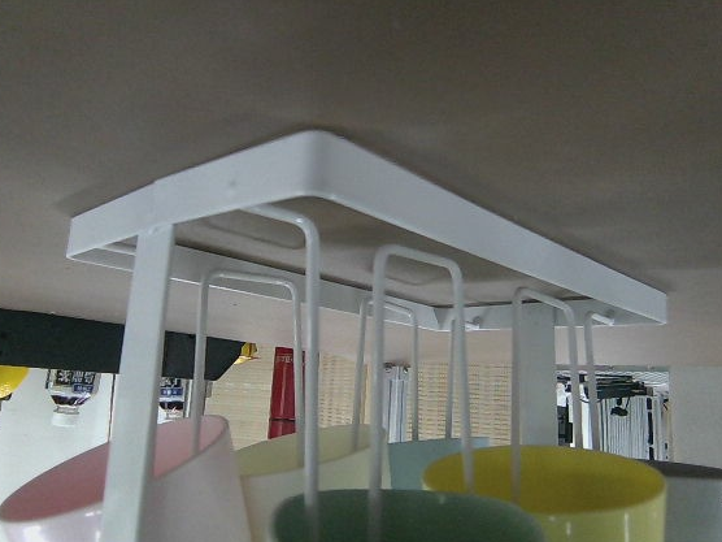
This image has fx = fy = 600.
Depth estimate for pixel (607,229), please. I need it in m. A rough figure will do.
Approximately 0.19 m
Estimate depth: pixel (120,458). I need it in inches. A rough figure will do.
Approximately 6 in
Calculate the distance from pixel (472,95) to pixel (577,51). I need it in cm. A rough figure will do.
Approximately 2 cm
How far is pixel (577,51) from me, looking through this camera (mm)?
Approximately 95 mm
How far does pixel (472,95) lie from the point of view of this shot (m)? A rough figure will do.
Approximately 0.11 m
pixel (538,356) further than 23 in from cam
No
